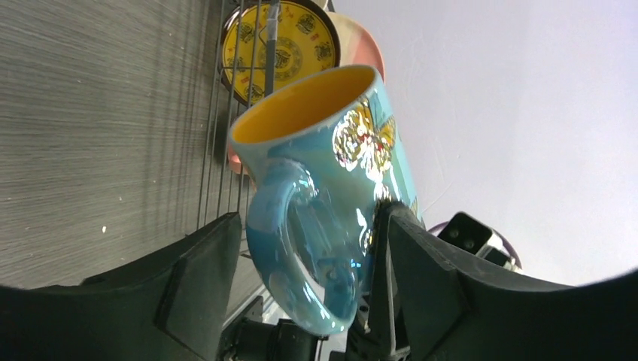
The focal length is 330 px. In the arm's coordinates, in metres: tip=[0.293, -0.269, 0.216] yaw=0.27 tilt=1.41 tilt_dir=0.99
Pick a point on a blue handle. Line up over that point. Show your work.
Blue handle: at (287, 195)
Where the gripper would land: (311, 221)
Offset right in the image ≈ -0.022 m
Offset up in the image ≈ 0.017 m
Image right, in the arm's axes = (cos(yaw), sin(yaw)) = (cos(0.27), sin(0.27)) = (0.964, 0.267)
Image up, in the arm's axes = (-sin(yaw), cos(yaw)) = (-0.267, 0.964)
Move = offset right × image right + offset up × image up = -0.022 × (0.964, 0.267) + 0.017 × (-0.267, 0.964) = (-0.026, 0.011) m
Goal = tip + move = (0.293, -0.269) + (-0.026, 0.011) = (0.267, -0.258) m
Distance to move = √((-0.026)² + 0.011²) = 0.028 m
Lined up to begin with (within 0.02 m)? 0.028 ≥ 0.02, so no
